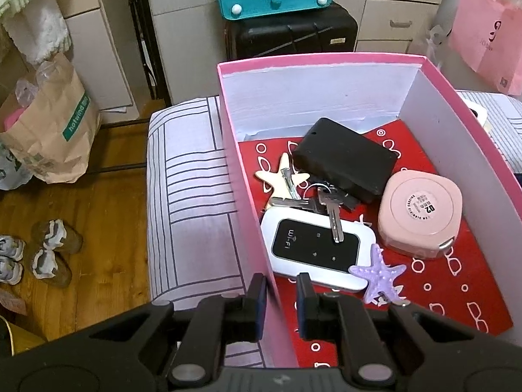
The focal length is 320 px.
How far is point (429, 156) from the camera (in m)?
0.304
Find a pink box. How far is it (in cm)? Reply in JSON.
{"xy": [485, 143], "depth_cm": 22.5}
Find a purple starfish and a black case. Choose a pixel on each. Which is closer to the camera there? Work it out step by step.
Purple starfish: pixel (378, 278), depth ≈ 24.2 cm
Black case: pixel (344, 161), depth ≈ 28.8 cm
Compare the depths: 24.2 < 28.8
Closer to the camera: purple starfish
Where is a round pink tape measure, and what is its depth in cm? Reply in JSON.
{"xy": [421, 216], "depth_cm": 24.9}
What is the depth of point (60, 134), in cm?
73.2
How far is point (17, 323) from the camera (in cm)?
67.6
